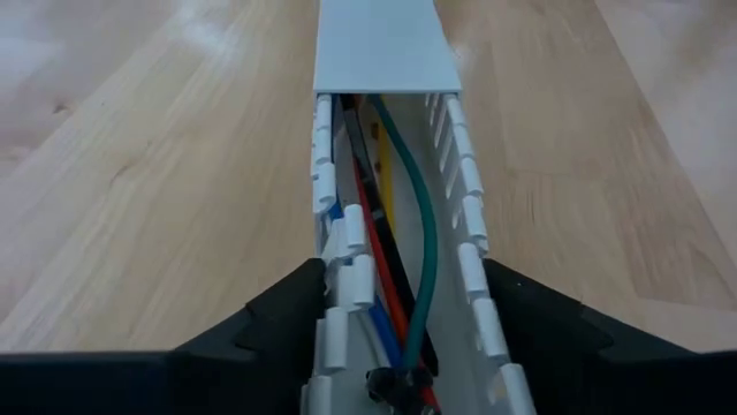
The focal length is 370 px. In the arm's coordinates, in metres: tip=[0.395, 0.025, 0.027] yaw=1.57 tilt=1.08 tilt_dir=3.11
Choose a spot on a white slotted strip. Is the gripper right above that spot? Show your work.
White slotted strip: pixel (473, 273)
Spot straight below the gripper: (401, 292)
Error right in the picture ≈ 0.014 m
Error up in the picture ≈ -0.010 m (measured parallel to the ground, though from here the point appears above the landing spot)
Picture right, in the arm's axes = (cos(yaw), sin(yaw)) = (cos(1.57), sin(1.57)) = (0.001, 1.000)
Picture up, in the arm's axes = (-sin(yaw), cos(yaw)) = (-1.000, 0.001)
Move = error right * picture right + error up * picture up = 0.014 * (0.001, 1.000) + (-0.010) * (-1.000, 0.001) = (0.010, 0.014) m
Target = tip + move = (0.395, 0.025) + (0.010, 0.014) = (0.405, 0.039) m
Length of the move = sqrt(0.010^2 + 0.014^2) = 0.017 m
Lined up (within 0.02 m)? 0.017 < 0.02, so yes
